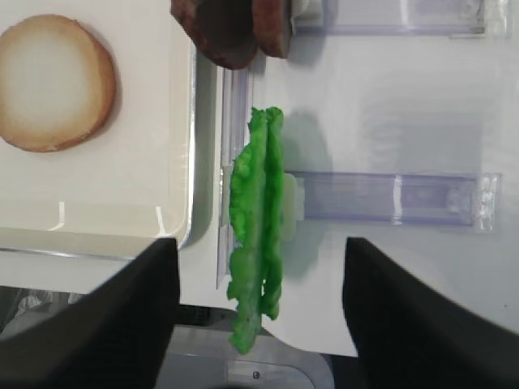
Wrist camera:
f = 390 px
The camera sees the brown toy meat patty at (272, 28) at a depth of 0.195 m.
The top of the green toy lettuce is 0.129 m above the table.
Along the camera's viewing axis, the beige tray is 0.297 m out.
